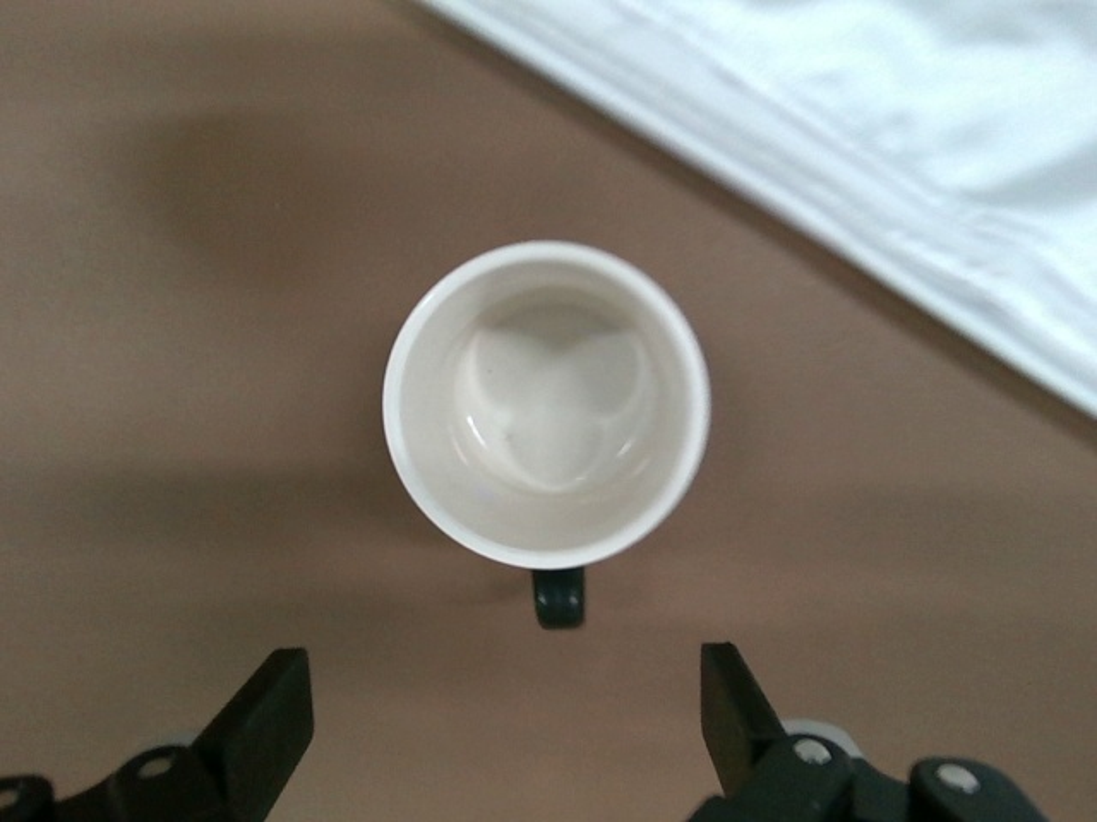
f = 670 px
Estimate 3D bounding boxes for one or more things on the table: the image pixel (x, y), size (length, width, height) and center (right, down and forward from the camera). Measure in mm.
white mug: [545, 405], [102, 99, 79], [2, -4, 240] mm

